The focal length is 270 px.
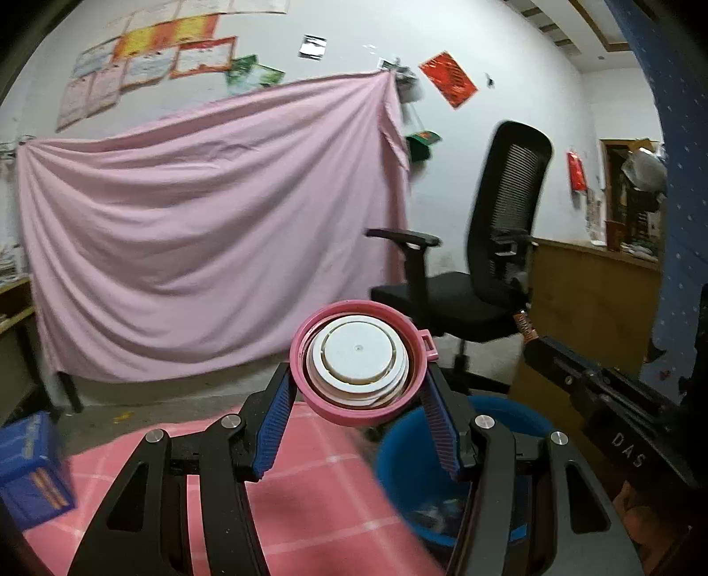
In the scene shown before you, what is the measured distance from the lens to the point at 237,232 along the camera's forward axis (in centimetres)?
89.3

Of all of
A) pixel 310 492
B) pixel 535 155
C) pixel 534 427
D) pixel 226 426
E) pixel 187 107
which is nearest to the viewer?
pixel 226 426

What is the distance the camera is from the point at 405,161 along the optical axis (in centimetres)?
101.3

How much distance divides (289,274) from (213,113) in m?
0.705

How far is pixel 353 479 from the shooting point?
229mm

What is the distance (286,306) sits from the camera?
1.039 m

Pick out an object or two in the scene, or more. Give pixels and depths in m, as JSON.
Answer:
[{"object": "pink checked cloth", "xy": [310, 510], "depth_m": 0.188}, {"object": "pink lid", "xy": [361, 361], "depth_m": 0.103}, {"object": "blue bin", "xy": [407, 465], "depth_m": 0.355}, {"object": "black office chair", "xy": [487, 266], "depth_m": 0.569}]

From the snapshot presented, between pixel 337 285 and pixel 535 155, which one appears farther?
pixel 337 285

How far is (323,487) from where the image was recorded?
0.712ft

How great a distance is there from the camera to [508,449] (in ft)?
0.186

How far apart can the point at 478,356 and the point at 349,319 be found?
145.5cm

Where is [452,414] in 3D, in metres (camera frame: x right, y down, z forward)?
(0.031, 0.036, 0.076)

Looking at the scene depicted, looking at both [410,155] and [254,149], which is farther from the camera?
[410,155]

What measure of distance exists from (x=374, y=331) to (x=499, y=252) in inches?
23.35

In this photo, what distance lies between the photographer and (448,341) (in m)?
1.437

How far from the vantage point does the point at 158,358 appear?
84.3cm

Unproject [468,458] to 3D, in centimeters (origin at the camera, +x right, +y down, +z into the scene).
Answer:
(3.1, 4.4, 6.1)

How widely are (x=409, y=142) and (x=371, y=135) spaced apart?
16.9 centimetres
